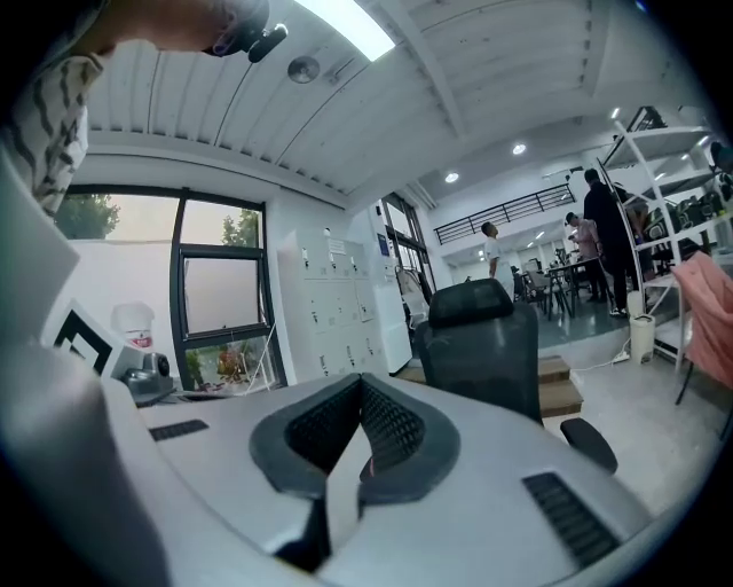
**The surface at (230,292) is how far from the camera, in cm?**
Approximately 152.4 centimetres.

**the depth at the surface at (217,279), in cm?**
I'd say 142.3 centimetres.

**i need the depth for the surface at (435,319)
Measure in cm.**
It's about 71.3 centimetres away.

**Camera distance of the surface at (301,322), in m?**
Around 1.349 metres.

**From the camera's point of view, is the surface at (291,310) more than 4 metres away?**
No.

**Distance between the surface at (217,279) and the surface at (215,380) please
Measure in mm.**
989 millimetres

